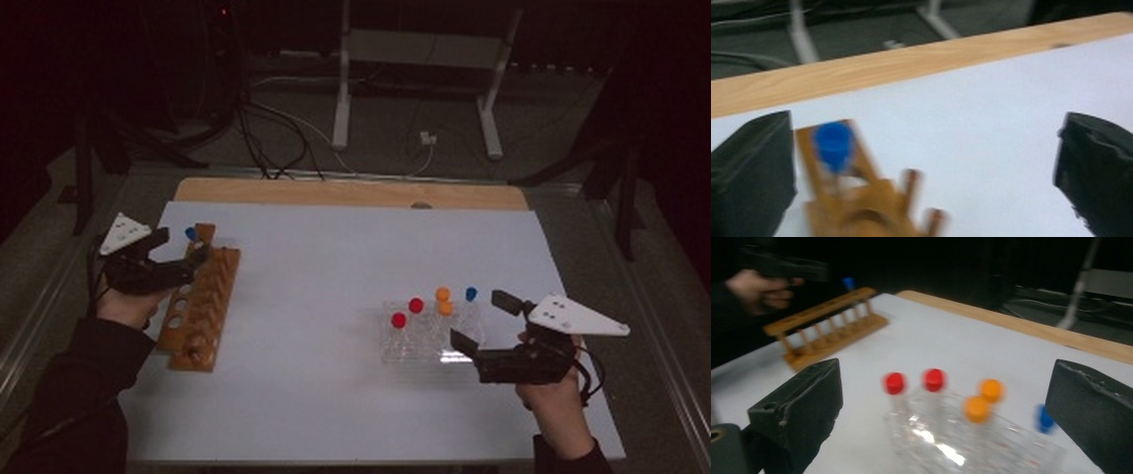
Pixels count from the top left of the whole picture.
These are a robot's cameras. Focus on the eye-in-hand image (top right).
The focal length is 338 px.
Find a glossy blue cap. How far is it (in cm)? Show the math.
Location: (834, 144)
Endpoints: (834, 123), (834, 174)
Apparent span = 174 − 123 = 51 px
True span ≈ 2.2 cm
Distance from the camera = focal length × true span ÷ apparent span = 338 × 2.2 ÷ 51 = 14.6 cm
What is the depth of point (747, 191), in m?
0.075
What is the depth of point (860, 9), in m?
1.958
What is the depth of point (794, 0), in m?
1.559
